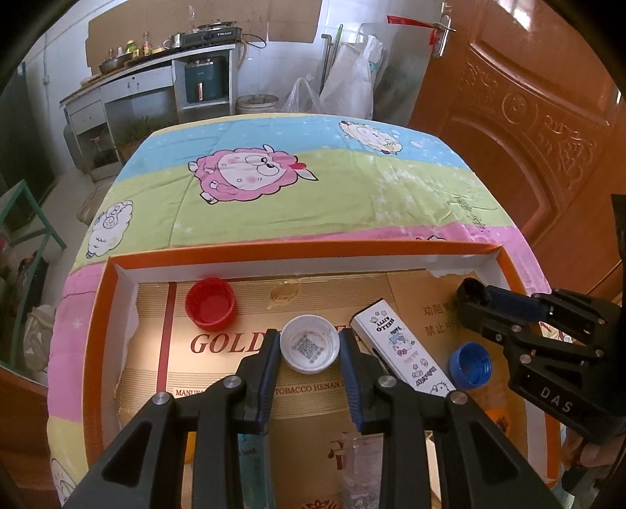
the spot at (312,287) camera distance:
6.0 inches
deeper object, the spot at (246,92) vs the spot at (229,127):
The spot at (246,92)
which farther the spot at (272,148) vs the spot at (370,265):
The spot at (272,148)
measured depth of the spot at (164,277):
5.3 inches
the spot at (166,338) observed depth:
4.8 inches
